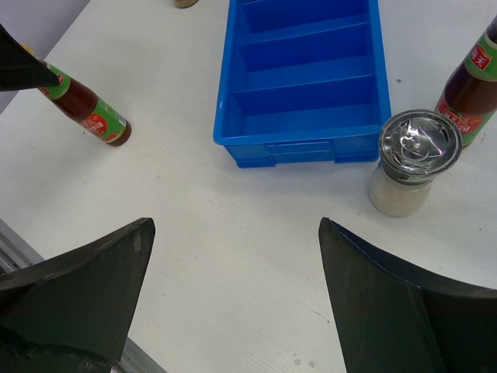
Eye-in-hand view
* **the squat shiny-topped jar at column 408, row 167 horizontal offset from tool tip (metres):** right by 0.136
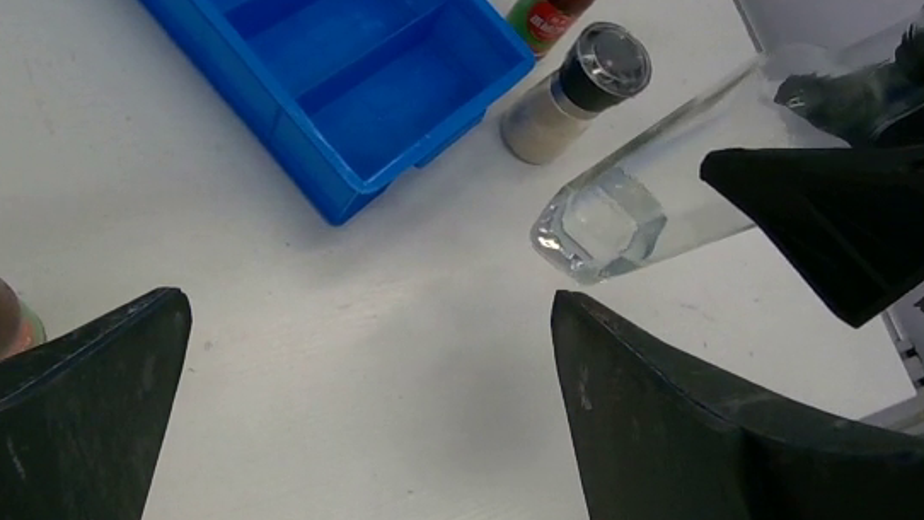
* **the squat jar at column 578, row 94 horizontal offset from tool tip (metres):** right by 0.145
